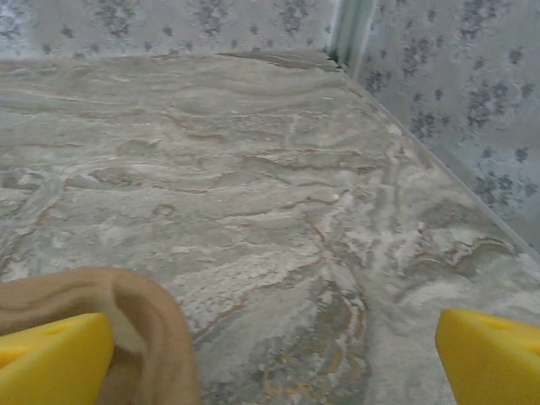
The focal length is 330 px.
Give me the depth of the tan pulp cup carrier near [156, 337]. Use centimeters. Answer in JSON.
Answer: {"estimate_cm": 10.8}
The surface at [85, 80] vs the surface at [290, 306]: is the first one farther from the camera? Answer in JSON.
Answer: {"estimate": true}
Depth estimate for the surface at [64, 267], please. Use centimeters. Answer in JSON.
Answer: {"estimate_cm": 18.6}
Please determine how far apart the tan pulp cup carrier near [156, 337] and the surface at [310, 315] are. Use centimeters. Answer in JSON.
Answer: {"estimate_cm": 9.4}
